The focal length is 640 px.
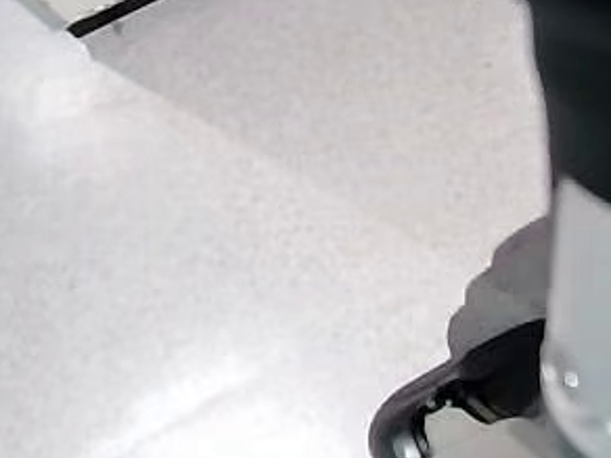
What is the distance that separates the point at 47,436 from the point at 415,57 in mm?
452

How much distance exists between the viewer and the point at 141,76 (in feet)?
2.014

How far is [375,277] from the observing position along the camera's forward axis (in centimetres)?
53.7

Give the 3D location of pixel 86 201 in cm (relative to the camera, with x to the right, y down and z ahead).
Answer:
(-19.8, -2.7, 59.6)

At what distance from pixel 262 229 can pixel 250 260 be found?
2.9 cm

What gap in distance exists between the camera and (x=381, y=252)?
1.777 feet

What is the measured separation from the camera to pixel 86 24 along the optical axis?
2.064ft

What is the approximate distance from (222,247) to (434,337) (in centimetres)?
19.4

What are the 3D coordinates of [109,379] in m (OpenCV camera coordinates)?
(-0.162, 0.123, 0.561)

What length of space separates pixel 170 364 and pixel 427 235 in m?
0.241

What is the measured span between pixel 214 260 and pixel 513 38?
33.4 centimetres

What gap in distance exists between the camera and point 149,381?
1.819 feet

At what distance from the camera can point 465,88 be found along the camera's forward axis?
0.560 m

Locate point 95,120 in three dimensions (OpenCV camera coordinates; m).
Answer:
(-0.198, -0.105, 0.612)

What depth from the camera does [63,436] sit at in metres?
0.560

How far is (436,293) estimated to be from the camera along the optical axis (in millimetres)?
526

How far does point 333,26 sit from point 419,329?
0.290 meters

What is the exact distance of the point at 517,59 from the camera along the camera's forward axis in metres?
0.558
